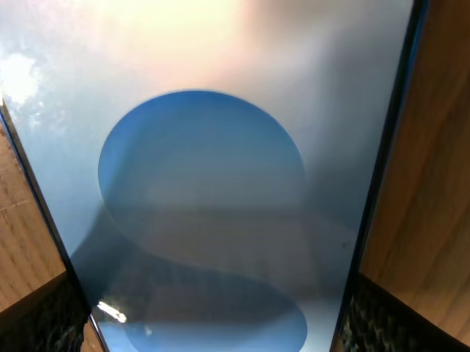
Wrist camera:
Operator: how far should the hand go to the side and up or down to be in front of the phone
A) left by 2 millimetres / down by 56 millimetres
B) left by 2 millimetres / up by 56 millimetres
Robot: B
